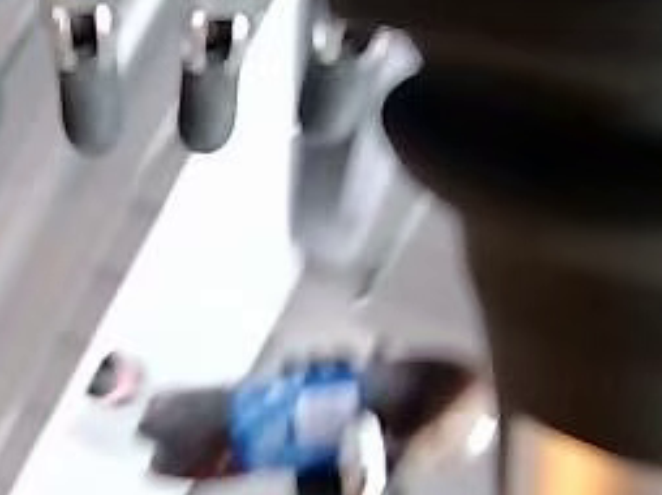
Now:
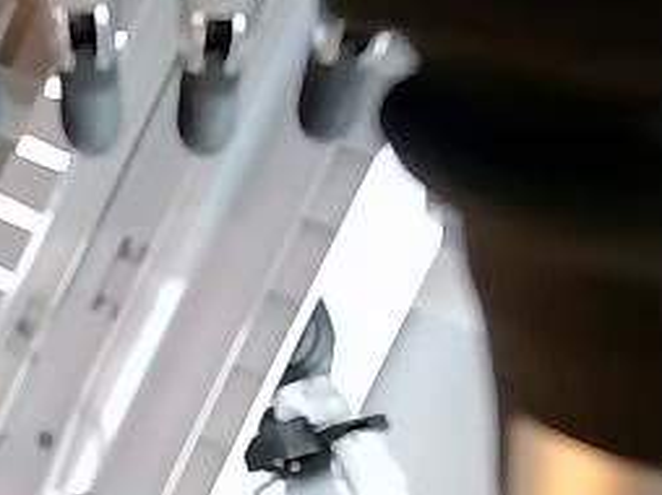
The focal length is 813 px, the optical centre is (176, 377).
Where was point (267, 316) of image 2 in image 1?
[95, 288]
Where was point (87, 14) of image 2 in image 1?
on the gripper
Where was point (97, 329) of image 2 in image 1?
out of view
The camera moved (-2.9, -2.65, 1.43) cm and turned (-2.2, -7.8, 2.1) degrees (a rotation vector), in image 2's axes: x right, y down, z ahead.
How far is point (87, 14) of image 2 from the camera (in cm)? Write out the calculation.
Same point in image 1: it moves with the camera, so can't triangulate
Depth by eye ≈ 15.8 cm
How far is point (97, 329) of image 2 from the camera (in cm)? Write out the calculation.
Same point in image 1: out of view, so can't triangulate
Depth by eye ≈ 37.8 cm
